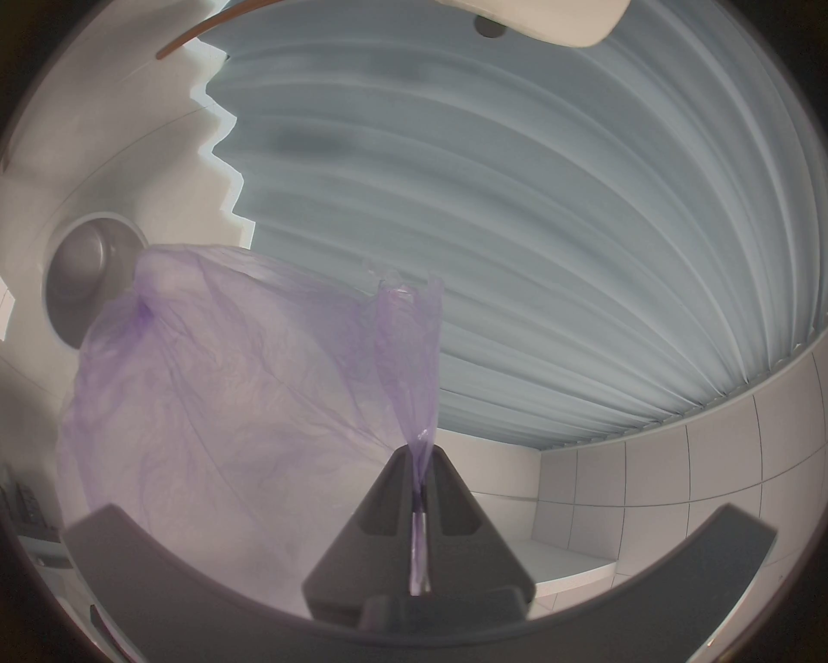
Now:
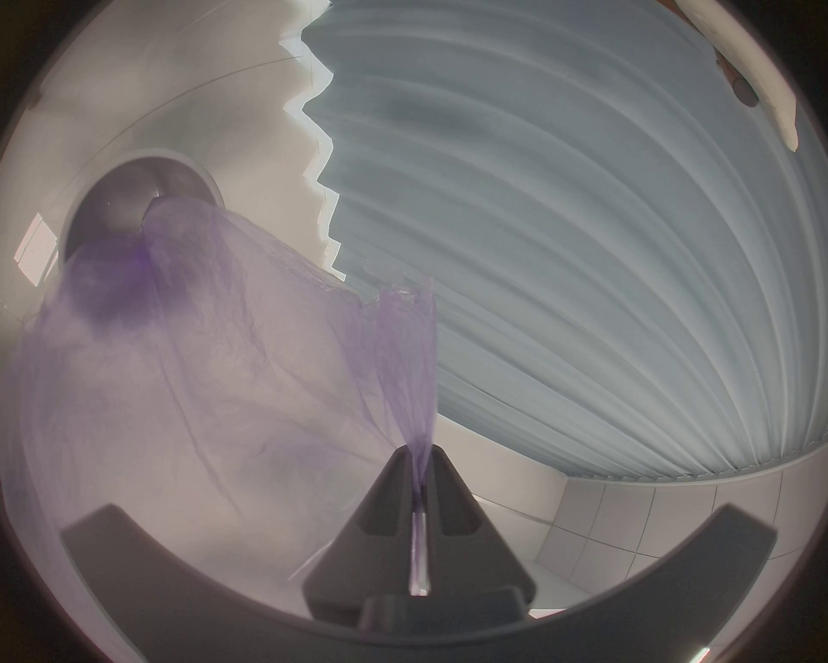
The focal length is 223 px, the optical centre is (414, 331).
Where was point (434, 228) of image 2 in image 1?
[331, 237]
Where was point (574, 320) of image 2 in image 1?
[472, 294]
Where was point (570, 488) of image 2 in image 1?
[545, 461]
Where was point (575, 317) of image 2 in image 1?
[471, 291]
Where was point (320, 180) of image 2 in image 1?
[235, 212]
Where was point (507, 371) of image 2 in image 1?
[440, 358]
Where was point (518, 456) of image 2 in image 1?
[487, 442]
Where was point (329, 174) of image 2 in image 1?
[242, 205]
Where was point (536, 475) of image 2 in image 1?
[509, 456]
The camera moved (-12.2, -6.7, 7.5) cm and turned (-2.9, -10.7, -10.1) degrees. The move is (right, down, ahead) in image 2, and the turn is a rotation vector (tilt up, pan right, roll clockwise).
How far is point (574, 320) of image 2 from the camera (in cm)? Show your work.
Match in image 1: (472, 294)
Lens distortion: too large to triangulate
Depth by eye ≈ 51.7 cm
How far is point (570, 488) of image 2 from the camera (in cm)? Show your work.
Match in image 1: (545, 461)
Lens distortion: too large to triangulate
Depth by eye ≈ 188.5 cm
